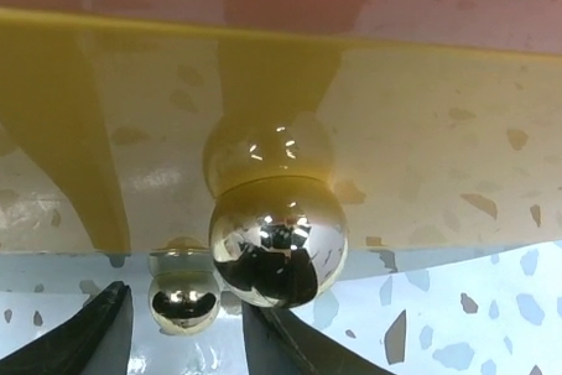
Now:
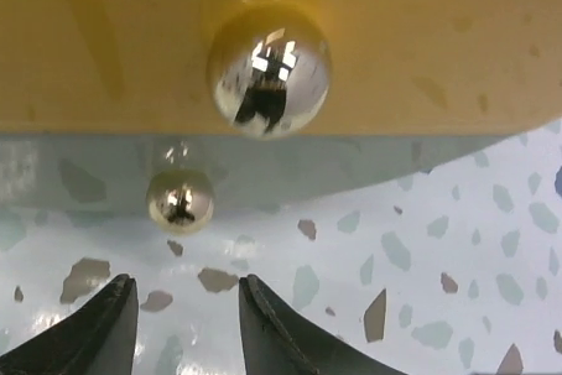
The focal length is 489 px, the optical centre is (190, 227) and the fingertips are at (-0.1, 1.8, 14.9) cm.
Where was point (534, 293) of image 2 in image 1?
[555, 313]
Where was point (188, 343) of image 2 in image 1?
[209, 367]
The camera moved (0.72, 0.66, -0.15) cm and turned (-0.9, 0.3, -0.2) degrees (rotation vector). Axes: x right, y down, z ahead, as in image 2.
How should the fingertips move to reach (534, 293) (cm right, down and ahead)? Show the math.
Match in image 1: (555, 313)
Lens distortion: small
Corrected for the turn = (555, 313) rotated by (0.9, -0.3, 0.2) degrees = (550, 306)
Parallax in x = 550 - 534 = 16 px
Pixels from centre = 550 - 190 = 360 px
Depth = (focal length * move right - pixels from centre * move ahead) / parallax = (489 * 0.72 - 360 * (-0.15)) / 16 = (352.08 - (-54)) / 16 = 406.08 / 16 = 25.4 cm
Right of the camera ~ 18.1 cm
Down from the camera ~ 3.5 cm
Offset = (right, down, depth) - fingertips = (18.1, 3.5, 25.4) - (-0.1, 1.8, 14.9) = (18.2, 1.7, 10.5) cm
Between the fingers? no
